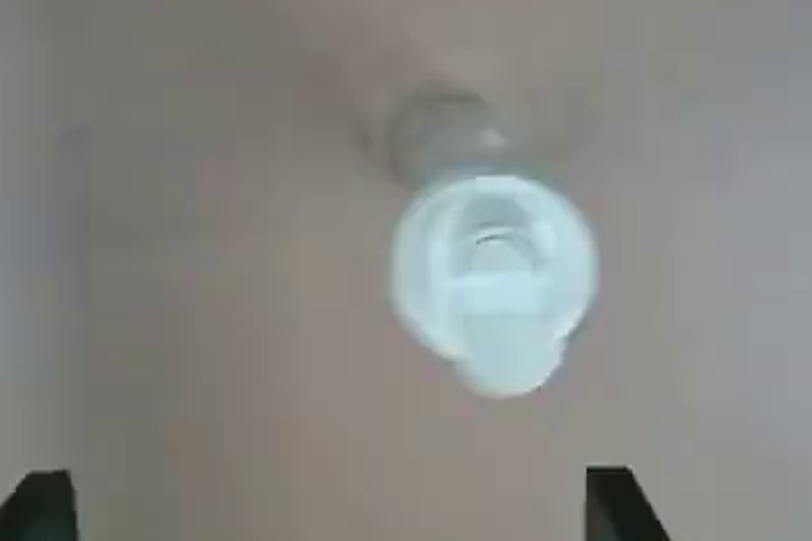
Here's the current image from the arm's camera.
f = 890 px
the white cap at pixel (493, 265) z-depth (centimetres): 24.0
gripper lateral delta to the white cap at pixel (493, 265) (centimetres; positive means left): -3.7
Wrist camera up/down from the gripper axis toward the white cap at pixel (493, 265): up
